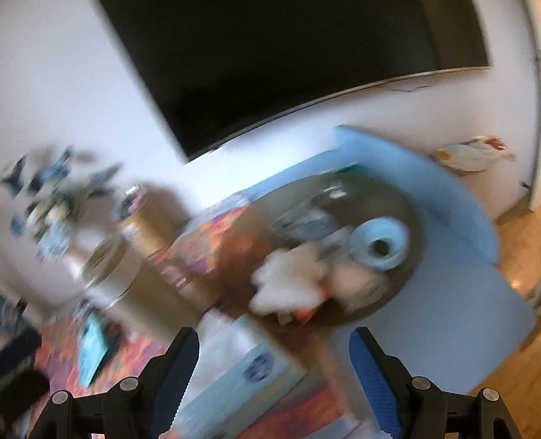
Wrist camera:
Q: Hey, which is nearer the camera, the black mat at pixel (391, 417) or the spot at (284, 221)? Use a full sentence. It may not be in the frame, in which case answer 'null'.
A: null
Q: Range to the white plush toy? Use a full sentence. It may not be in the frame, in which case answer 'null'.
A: From the viewpoint of this photo, the white plush toy is 10.7 inches away.
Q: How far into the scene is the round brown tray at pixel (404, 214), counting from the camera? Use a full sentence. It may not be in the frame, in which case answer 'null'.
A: The camera depth at the round brown tray at pixel (404, 214) is 11.5 inches.
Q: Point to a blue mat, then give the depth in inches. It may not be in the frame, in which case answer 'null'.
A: (459, 218), 11.7 inches
